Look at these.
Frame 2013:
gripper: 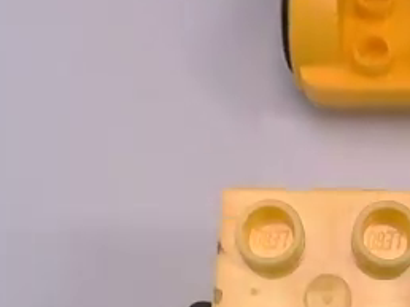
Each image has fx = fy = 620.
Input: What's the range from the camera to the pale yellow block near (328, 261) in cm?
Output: roughly 8.9 cm
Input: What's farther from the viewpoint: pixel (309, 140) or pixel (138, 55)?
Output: pixel (138, 55)
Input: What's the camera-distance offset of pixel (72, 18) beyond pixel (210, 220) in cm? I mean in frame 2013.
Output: roughly 3.8 cm
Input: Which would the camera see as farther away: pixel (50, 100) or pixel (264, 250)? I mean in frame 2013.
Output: pixel (50, 100)
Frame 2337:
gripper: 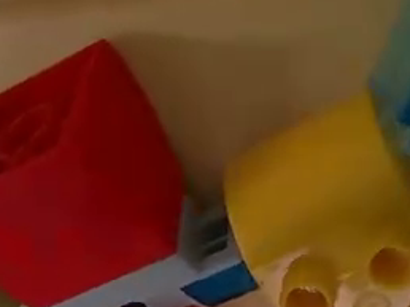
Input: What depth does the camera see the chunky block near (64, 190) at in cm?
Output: roughly 10.7 cm
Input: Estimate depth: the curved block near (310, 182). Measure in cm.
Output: roughly 10.8 cm
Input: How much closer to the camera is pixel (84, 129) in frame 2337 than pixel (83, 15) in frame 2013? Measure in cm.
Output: 8.9 cm
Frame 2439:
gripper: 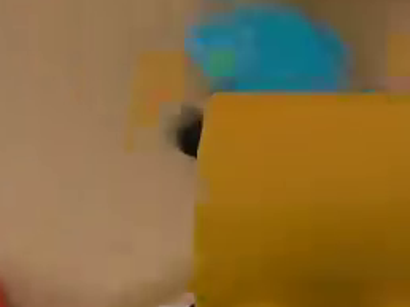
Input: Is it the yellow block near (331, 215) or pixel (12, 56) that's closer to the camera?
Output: the yellow block near (331, 215)
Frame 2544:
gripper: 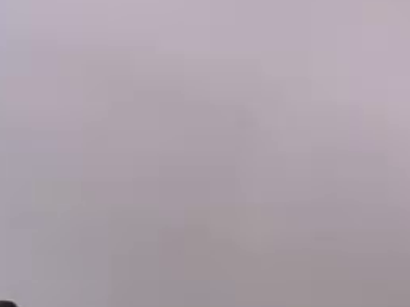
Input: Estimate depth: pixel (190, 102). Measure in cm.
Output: roughly 20.3 cm
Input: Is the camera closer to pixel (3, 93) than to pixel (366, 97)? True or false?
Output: false
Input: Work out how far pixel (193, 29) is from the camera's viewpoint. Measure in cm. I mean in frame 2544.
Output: roughly 20.3 cm
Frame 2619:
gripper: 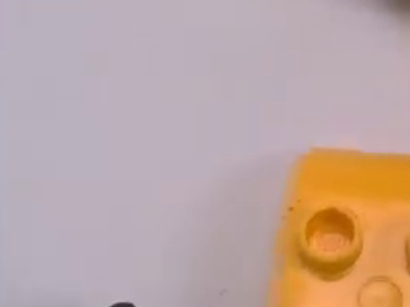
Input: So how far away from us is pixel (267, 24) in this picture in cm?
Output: roughly 14.4 cm
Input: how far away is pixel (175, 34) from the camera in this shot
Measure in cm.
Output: roughly 14.8 cm
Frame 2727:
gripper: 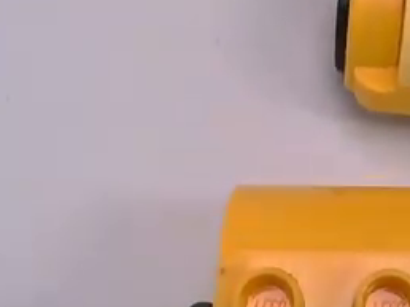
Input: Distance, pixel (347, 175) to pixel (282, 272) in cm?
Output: roughly 6.4 cm
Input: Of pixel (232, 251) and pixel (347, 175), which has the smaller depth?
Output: pixel (232, 251)
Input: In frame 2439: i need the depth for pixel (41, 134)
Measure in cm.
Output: roughly 19.8 cm
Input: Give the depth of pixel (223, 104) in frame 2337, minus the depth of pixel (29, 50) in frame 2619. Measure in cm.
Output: -3.0 cm
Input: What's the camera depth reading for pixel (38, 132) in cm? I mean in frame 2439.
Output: roughly 19.8 cm
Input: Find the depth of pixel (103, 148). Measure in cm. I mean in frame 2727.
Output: roughly 16.1 cm
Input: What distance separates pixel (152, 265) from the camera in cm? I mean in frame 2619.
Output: roughly 12.2 cm
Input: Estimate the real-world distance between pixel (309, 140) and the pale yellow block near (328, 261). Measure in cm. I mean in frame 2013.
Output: roughly 7.3 cm
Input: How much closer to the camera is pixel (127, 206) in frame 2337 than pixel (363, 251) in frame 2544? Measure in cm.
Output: 7.7 cm
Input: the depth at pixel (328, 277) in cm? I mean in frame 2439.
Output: roughly 7.2 cm
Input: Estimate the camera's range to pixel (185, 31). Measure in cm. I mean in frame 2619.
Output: roughly 14.8 cm
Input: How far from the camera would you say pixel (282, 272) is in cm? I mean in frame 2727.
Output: roughly 8.6 cm
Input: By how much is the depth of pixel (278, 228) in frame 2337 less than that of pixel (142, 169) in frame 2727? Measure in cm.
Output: 4.5 cm
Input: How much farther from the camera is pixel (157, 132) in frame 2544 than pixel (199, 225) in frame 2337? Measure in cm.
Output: 8.1 cm
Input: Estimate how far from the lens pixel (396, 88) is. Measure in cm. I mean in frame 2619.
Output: roughly 12.8 cm
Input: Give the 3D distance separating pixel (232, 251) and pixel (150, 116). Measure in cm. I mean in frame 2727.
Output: roughly 7.7 cm
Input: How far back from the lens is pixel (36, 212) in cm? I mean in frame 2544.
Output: roughly 21.7 cm
